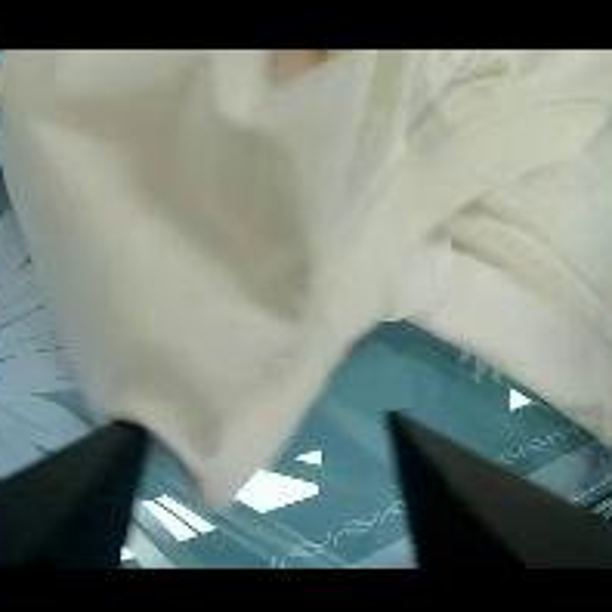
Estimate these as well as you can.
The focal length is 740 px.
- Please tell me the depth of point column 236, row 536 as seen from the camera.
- 12.0 in
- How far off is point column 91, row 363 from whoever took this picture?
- 9.5 in
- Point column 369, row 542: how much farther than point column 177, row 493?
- 3.6 in
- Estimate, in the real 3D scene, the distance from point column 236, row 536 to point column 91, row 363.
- 4.3 in
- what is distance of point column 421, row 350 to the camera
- 15.0 in
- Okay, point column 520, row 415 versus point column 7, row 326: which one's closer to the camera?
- point column 7, row 326
